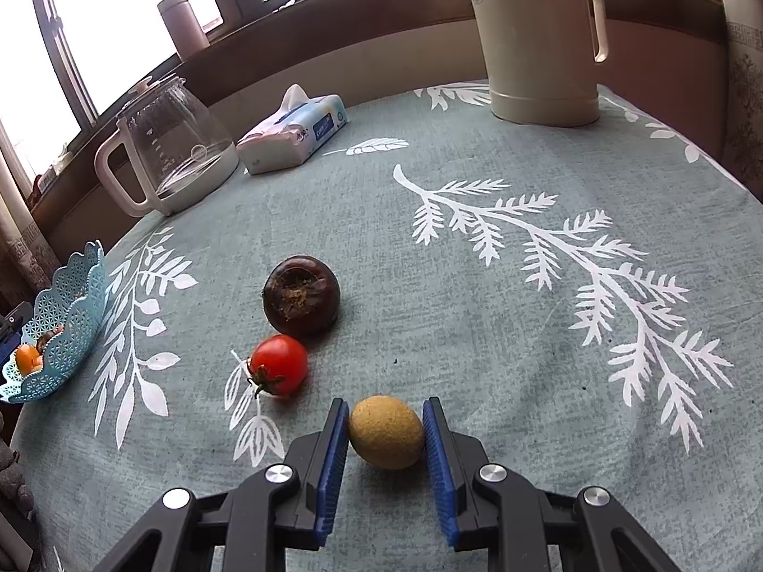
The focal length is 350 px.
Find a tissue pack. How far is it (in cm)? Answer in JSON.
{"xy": [287, 138], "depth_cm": 33.0}
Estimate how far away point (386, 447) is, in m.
0.108
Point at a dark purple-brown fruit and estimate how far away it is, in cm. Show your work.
Pixel: (299, 293)
Opposite edges: (262, 296), (339, 296)
Size in the image = 339 - 262 = 77 px
True size ≈ 4.0 cm
Distance from the camera = focal length × true size / size in the image = 350 × 4.0 / 77 = 18.2 cm
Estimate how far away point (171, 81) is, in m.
0.317
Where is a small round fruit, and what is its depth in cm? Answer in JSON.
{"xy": [384, 427], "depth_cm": 10.9}
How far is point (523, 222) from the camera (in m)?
0.186
